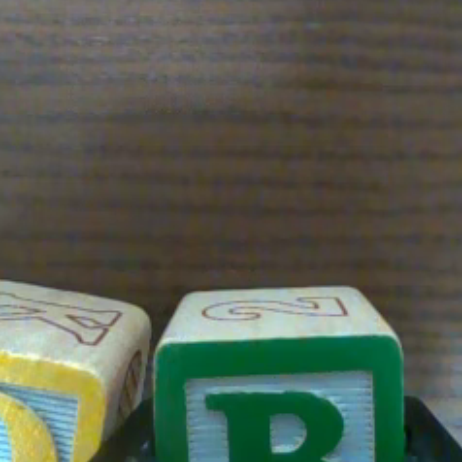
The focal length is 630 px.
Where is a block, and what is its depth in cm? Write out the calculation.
Position in the image: (278, 360)
Endpoints: (156, 426), (402, 426)
Span in the image = 402 - 156 = 246 px
Real span ~ 3.0 cm
Depth = focal length * real span / span in the image = 630 * 3.0 / 246 = 7.7 cm
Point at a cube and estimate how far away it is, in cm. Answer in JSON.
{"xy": [2, 379], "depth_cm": 7.9}
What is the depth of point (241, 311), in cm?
9.0
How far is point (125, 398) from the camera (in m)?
0.090
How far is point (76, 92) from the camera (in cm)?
10.1
